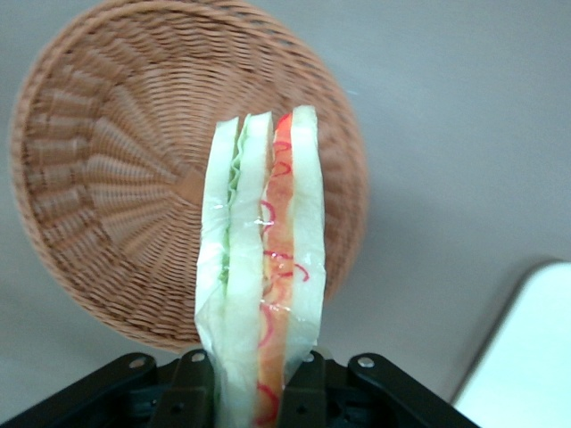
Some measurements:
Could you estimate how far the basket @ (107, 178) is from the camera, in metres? 0.325 m
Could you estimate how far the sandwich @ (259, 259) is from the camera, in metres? 0.118 m
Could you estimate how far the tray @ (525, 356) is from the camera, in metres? 0.339 m
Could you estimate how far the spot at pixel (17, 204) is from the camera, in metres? 0.293 m
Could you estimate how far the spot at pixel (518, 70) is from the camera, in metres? 0.279 m
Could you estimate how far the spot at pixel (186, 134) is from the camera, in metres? 0.309 m
